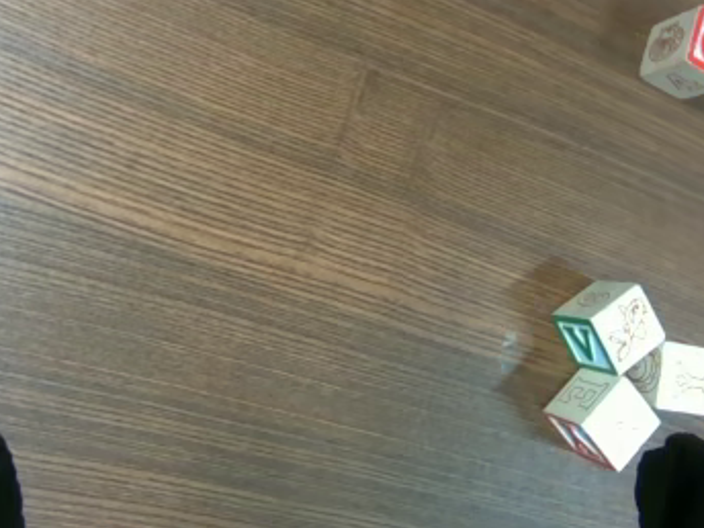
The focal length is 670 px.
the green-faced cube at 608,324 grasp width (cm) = 3.9
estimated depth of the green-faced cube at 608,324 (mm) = 283
